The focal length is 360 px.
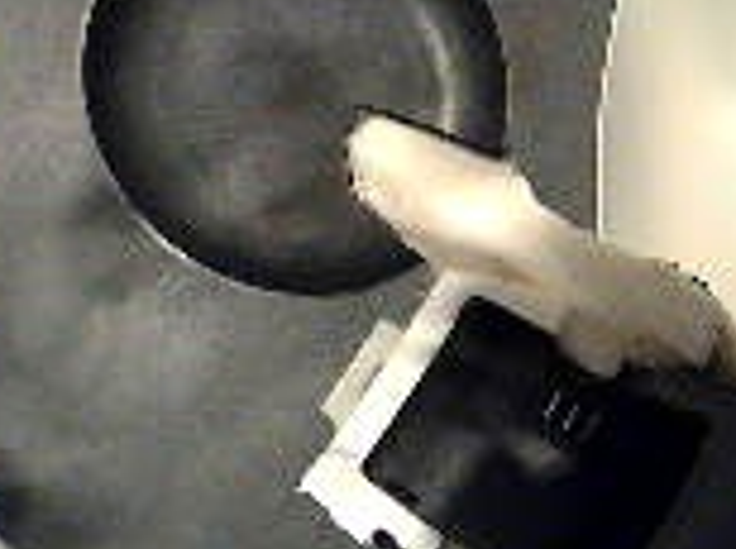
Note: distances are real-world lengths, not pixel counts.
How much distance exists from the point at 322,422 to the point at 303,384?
1.78 inches

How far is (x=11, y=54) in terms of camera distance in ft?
0.488

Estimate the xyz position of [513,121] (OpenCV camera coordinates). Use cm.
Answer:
(14.4, -14.7, 33.6)

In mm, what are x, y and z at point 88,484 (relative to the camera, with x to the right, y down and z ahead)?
(-228, 178, 222)

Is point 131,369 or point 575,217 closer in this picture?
point 131,369

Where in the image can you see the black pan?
[260,54]

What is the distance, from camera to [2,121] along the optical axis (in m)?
0.157

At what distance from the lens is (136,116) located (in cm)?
17.5

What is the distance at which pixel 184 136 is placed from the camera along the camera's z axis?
200mm

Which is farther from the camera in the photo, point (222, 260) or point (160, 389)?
point (160, 389)

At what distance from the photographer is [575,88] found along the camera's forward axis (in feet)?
1.215

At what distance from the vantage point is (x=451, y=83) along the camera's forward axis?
27.0 cm

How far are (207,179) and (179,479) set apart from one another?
248mm

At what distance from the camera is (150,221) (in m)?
0.169

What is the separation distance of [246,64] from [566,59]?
352 millimetres

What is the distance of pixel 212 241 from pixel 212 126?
0.076 metres

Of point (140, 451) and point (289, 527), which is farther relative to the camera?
point (289, 527)

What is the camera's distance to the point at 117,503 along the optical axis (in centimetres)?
23.5
